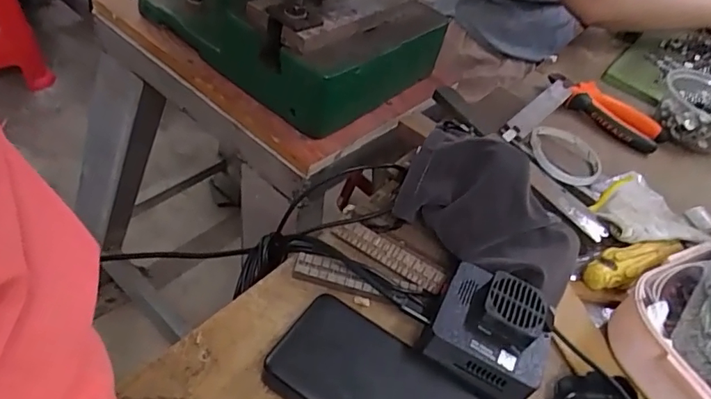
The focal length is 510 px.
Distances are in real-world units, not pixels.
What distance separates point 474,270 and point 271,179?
0.283 metres

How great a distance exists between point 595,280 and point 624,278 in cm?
2.7

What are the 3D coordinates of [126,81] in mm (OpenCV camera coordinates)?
(-337, -174, 758)

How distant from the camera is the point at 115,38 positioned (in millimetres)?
677

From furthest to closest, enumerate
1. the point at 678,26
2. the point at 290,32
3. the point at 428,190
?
the point at 678,26 → the point at 290,32 → the point at 428,190

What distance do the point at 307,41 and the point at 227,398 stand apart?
0.340 meters

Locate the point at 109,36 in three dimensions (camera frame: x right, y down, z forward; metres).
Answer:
(-0.329, -0.218, 0.688)

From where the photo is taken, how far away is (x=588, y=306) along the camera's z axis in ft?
1.409

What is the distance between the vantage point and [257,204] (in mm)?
637

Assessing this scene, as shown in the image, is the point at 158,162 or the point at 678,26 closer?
the point at 678,26

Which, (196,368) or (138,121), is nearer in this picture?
(196,368)

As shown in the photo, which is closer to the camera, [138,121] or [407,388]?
[407,388]

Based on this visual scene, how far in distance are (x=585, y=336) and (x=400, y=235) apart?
0.163m

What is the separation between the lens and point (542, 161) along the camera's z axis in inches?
20.63

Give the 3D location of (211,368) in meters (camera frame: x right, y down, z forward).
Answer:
(-0.093, 0.109, 0.332)

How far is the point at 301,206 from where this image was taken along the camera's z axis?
573 mm

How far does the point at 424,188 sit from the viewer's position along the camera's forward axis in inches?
15.88

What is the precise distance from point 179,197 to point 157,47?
30.36 inches

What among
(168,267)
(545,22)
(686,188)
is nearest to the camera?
(686,188)

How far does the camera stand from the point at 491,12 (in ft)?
2.911

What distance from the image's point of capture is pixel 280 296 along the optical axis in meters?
0.378

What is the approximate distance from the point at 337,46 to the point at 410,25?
0.360 ft

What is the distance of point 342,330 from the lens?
345 mm
